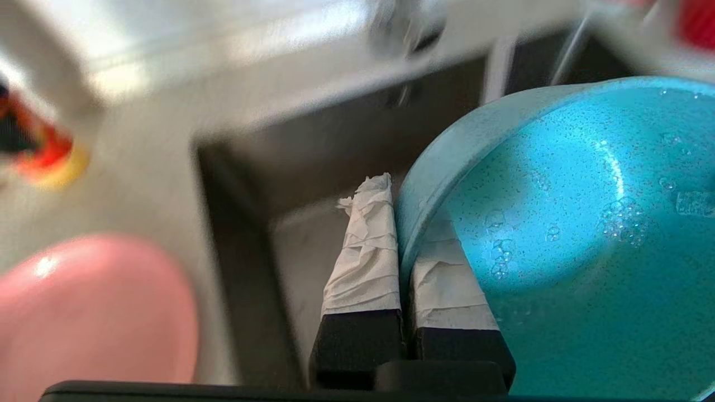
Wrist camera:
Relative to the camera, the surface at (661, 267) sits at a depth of 0.129m.
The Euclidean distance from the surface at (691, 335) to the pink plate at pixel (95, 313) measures 0.372m.
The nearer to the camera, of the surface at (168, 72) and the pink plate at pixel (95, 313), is the pink plate at pixel (95, 313).
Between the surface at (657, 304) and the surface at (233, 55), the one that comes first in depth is the surface at (657, 304).
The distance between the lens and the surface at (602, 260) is 0.145m.
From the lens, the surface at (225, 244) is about 0.359m away.
